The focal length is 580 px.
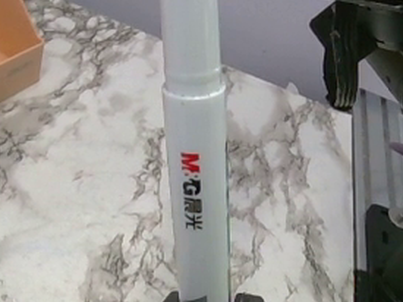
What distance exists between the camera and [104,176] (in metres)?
0.50

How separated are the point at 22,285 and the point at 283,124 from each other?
0.35 m

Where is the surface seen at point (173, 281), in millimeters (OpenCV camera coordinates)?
(-22, 100, 438)

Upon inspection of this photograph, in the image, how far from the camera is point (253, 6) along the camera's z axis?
679mm

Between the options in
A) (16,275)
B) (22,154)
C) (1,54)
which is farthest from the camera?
(1,54)

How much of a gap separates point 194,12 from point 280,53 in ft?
2.09

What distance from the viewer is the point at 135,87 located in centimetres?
60.3

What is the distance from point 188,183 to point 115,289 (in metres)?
0.34

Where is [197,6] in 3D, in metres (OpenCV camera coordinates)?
(0.000, -0.020, 0.086)

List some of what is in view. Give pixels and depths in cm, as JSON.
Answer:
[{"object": "pen", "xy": [192, 170], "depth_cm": 9.6}]

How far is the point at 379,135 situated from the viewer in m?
0.68

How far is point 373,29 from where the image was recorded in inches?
9.05

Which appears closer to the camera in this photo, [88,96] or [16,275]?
[16,275]

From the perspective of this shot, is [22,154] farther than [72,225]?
Yes

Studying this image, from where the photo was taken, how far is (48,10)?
0.65 meters

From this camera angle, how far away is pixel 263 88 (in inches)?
26.73

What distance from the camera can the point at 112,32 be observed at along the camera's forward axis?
26.01 inches

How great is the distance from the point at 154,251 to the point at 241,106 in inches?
9.33
